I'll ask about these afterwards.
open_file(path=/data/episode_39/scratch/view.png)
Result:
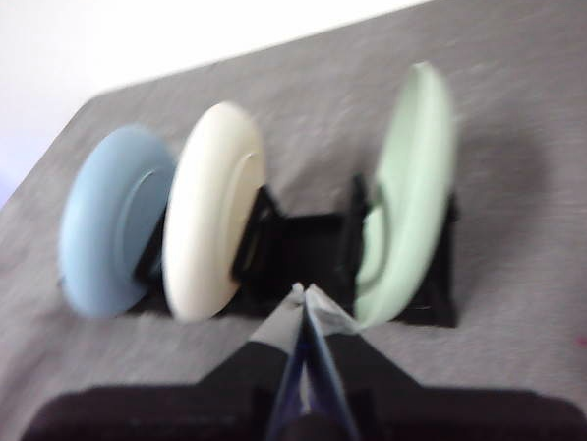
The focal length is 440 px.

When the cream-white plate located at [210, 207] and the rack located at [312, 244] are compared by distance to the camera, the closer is the cream-white plate.
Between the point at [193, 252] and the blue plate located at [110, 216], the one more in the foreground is the point at [193, 252].
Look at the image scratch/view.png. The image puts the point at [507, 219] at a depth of 0.386 meters.
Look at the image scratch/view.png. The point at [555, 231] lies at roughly 0.360 meters from the camera.
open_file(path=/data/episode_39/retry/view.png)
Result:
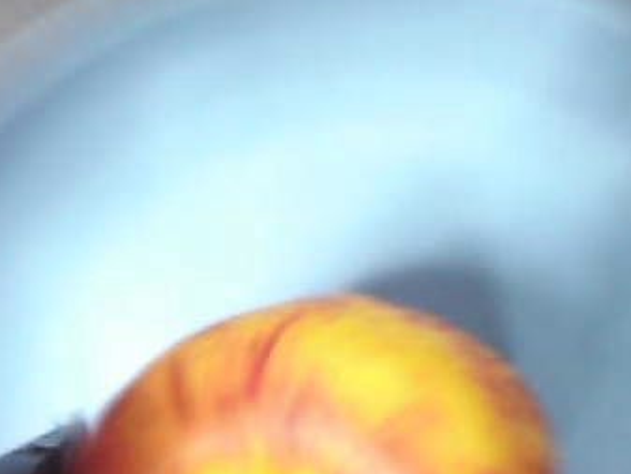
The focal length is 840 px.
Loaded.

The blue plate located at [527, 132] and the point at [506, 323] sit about 0.035 meters from each other.
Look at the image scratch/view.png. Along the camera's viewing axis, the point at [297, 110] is 0.638 meters out.
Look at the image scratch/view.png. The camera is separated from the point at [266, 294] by 0.438 meters.
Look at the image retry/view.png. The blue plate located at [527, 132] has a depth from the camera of 0.150 meters.
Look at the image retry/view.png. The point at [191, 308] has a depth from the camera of 0.164 meters.
